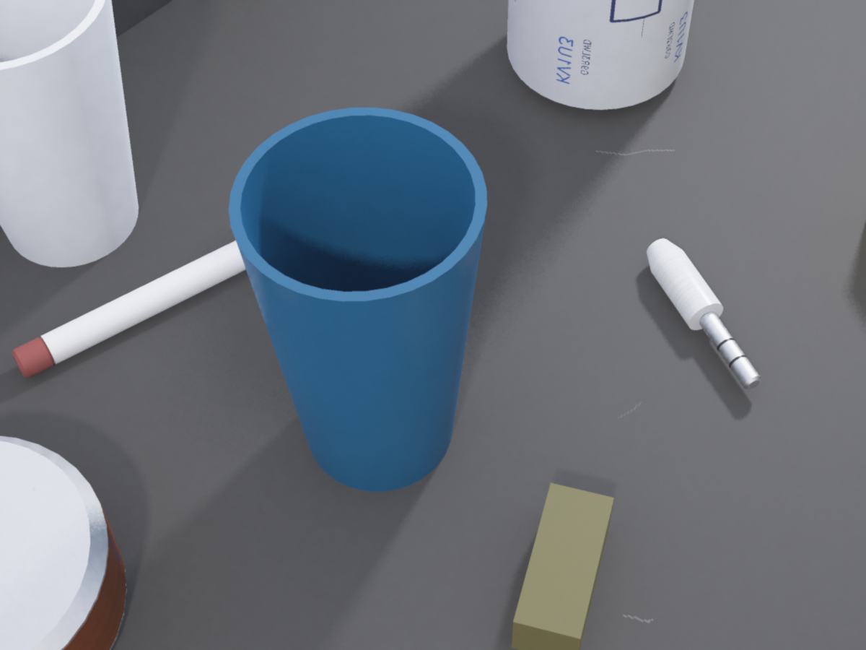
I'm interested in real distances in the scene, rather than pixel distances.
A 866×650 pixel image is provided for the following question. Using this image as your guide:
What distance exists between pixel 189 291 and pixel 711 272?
18.0 cm

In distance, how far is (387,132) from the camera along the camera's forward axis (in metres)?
0.385

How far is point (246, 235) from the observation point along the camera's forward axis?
0.356 m

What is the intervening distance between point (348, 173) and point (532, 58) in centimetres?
15.1

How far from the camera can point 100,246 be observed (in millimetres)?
491

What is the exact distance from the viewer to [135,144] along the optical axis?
0.529 metres

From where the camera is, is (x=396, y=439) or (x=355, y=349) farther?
(x=396, y=439)

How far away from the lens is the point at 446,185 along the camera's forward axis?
385 millimetres

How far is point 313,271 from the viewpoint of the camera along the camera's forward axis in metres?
0.417

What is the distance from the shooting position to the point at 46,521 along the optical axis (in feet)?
1.292

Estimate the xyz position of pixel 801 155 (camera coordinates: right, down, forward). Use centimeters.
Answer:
(13.6, -6.3, 51.9)

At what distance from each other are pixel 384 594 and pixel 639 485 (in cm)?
8.7

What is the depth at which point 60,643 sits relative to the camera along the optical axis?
37.5 cm

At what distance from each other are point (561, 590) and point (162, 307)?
17.1cm

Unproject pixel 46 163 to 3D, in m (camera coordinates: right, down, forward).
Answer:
(-0.123, -0.051, 0.445)

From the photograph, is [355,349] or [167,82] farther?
[167,82]

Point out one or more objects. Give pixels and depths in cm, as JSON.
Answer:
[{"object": "pen", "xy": [128, 310], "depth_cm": 47.0}, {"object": "cup", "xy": [361, 235], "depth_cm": 41.5}]

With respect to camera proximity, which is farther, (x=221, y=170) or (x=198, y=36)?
(x=198, y=36)
